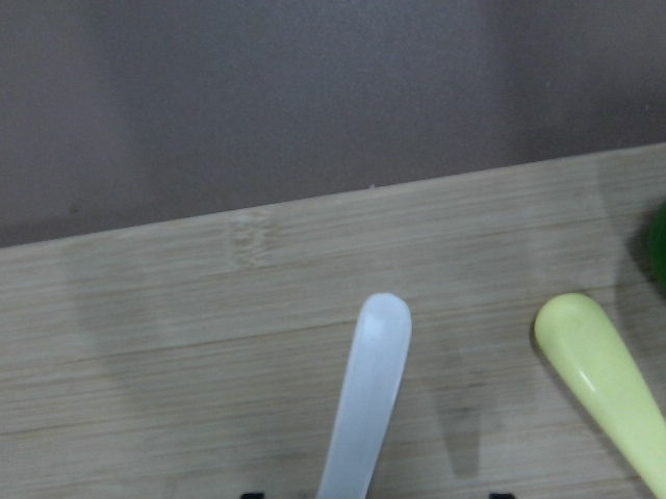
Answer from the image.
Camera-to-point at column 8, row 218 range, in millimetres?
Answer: ~174 mm
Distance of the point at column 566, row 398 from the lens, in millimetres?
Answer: ~158 mm
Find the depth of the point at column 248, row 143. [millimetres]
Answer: ~167 mm
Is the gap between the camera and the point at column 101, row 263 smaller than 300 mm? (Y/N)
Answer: Y
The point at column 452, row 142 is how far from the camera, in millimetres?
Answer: ~165 mm
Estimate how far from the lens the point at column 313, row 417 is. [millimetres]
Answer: ~163 mm
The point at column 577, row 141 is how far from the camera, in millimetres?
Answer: ~163 mm
